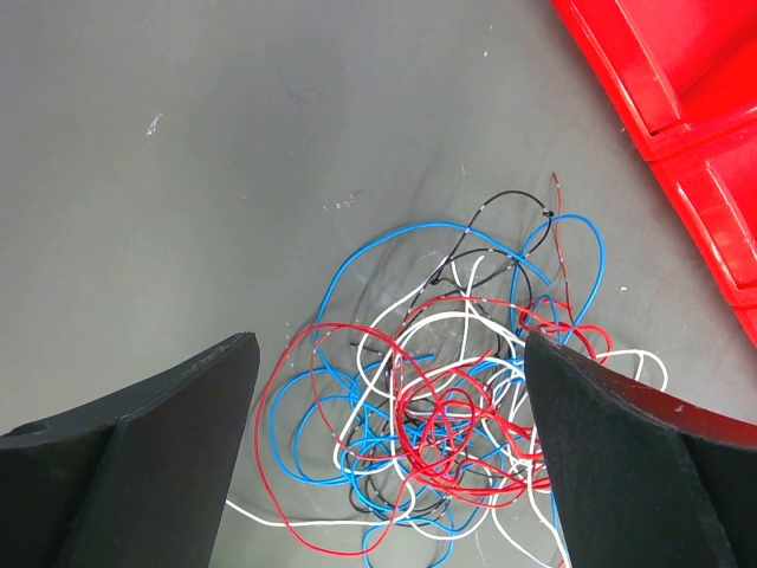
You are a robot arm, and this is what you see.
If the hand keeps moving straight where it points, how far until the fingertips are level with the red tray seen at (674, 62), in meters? 0.221 m
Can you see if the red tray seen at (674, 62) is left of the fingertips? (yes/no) no
